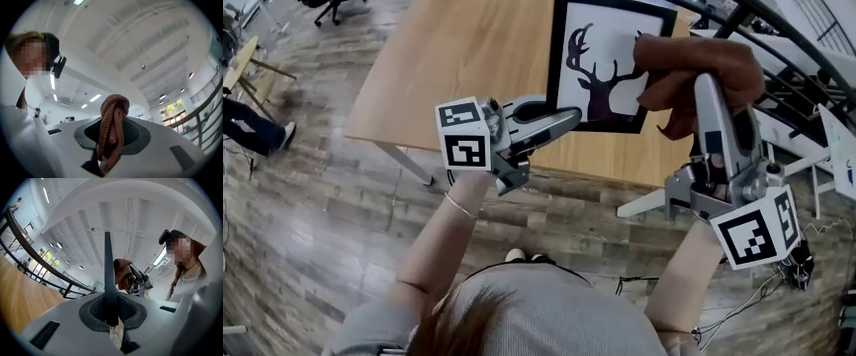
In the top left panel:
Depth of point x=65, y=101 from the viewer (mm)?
Point x=65, y=101 sits about 5069 mm away.

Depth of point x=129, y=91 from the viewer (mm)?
Point x=129, y=91 sits about 2835 mm away.

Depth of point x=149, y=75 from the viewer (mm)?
Point x=149, y=75 sits about 3493 mm away.

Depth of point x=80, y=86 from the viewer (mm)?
Point x=80, y=86 sits about 3700 mm away.

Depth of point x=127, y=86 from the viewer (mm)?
Point x=127, y=86 sits about 2816 mm away.

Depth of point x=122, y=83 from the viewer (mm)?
Point x=122, y=83 sits about 2484 mm away.

